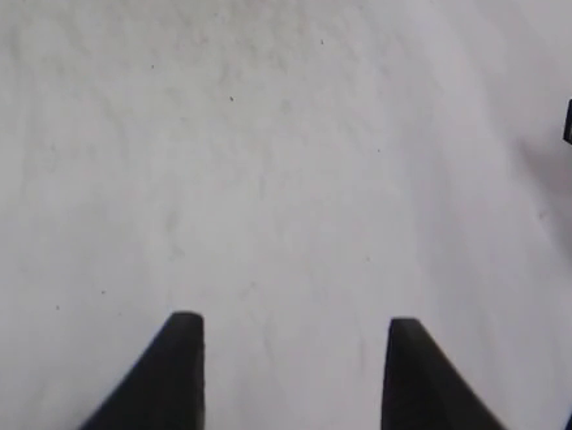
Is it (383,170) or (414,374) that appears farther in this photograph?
(383,170)

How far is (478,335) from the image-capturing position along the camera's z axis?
267 mm

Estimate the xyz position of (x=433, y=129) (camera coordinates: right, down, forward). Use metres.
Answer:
(0.069, -0.040, 0.301)

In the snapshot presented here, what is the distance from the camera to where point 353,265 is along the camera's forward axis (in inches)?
9.21

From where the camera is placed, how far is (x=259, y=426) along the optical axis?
18.7cm

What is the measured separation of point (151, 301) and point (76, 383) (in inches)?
1.13

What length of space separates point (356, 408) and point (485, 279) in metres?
0.102

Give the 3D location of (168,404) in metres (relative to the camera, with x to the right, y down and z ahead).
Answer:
(-0.016, 0.026, 0.091)

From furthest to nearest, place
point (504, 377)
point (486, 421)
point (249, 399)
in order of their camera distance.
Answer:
point (504, 377) → point (249, 399) → point (486, 421)

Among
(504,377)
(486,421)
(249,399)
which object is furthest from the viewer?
(504,377)

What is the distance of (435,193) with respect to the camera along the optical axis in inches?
11.20

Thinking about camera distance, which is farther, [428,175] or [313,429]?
[428,175]

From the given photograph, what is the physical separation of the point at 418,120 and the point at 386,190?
52mm

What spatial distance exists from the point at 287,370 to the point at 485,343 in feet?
0.348

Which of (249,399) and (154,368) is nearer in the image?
(154,368)

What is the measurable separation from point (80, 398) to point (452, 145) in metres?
0.211

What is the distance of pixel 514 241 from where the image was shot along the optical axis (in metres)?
0.307

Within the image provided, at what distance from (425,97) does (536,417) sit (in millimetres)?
147

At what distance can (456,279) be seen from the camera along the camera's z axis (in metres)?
0.272

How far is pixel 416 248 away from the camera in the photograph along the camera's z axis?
262 millimetres

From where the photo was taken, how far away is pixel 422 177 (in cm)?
28.2

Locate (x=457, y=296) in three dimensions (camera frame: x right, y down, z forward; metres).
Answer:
(0.071, 0.033, 0.268)

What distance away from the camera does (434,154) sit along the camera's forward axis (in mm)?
295
